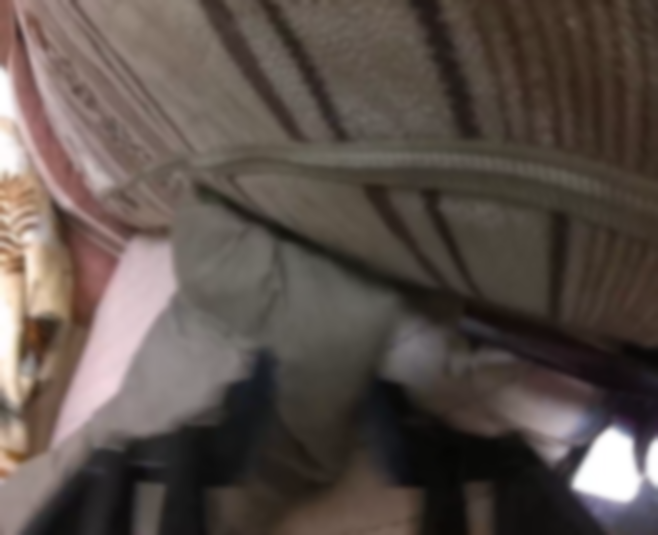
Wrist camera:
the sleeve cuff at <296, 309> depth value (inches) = 4.3
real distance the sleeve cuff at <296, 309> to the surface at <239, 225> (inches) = 1.7
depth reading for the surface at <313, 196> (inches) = 3.5
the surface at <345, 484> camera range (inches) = 4.2
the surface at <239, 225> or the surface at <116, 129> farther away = surface at <116, 129>
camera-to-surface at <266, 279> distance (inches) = 4.5
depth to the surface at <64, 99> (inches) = 6.2
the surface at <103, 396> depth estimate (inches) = 9.2
